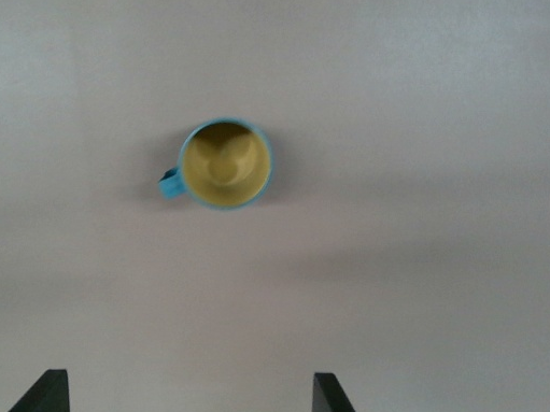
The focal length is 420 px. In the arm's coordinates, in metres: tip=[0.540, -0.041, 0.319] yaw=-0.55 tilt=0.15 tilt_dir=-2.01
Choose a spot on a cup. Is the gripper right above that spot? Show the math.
Cup: at (223, 169)
Going straight down, the gripper lands at: (205, 208)
Offset right in the image ≈ 0.021 m
Offset up in the image ≈ 0.044 m
Image right, in the arm's axes = (cos(yaw), sin(yaw)) = (cos(-0.55), sin(-0.55)) = (0.853, -0.523)
Image up, in the arm's axes = (-sin(yaw), cos(yaw)) = (0.523, 0.853)
Move = offset right * image right + offset up * image up = 0.021 * (0.853, -0.523) + 0.044 * (0.523, 0.853) = (0.041, 0.027) m
New position = tip + move = (0.540, -0.041) + (0.041, 0.027) = (0.581, -0.014) m
Length of the move = sqrt(0.041^2 + 0.027^2) = 0.049 m
Lined up (within 0.02 m)? 0.049 >= 0.02, so no
